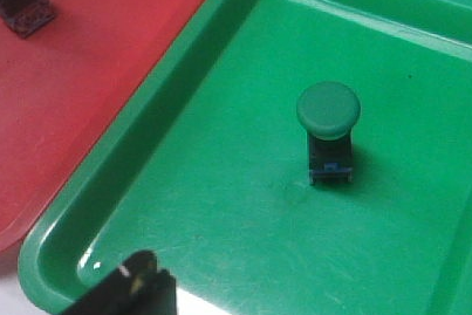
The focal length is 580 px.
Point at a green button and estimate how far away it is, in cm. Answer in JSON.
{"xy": [328, 108], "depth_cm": 33.6}
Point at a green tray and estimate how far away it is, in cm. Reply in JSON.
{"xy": [328, 296], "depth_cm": 35.6}
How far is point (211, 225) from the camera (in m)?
0.382
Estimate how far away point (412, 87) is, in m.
0.434
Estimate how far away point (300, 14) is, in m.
0.475
